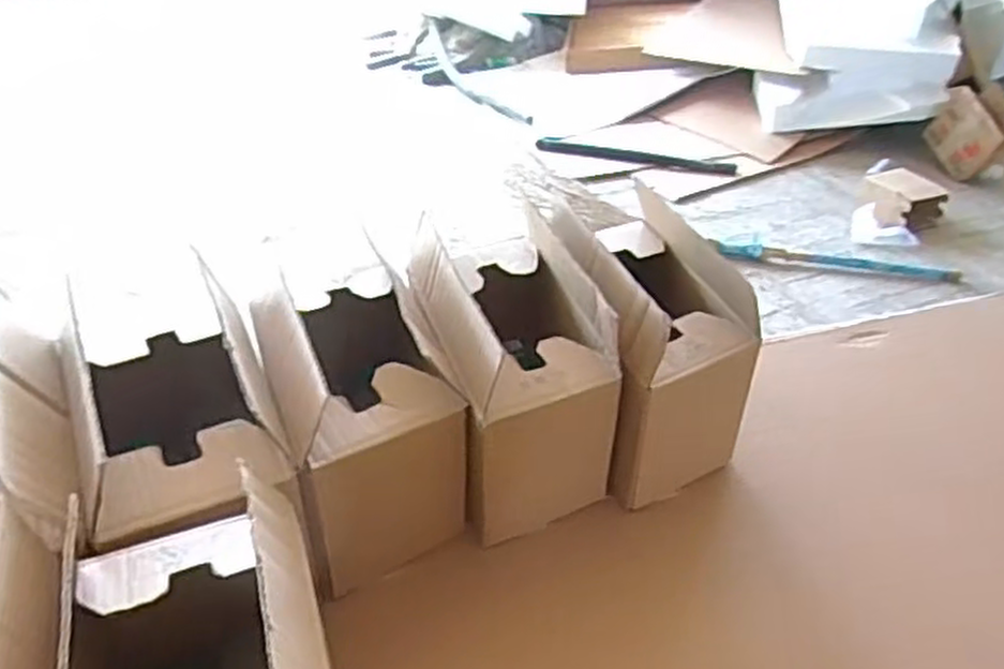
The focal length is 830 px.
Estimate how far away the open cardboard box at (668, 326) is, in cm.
80.9
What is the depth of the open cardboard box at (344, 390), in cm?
70.2
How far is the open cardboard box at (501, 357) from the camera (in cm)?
76.5
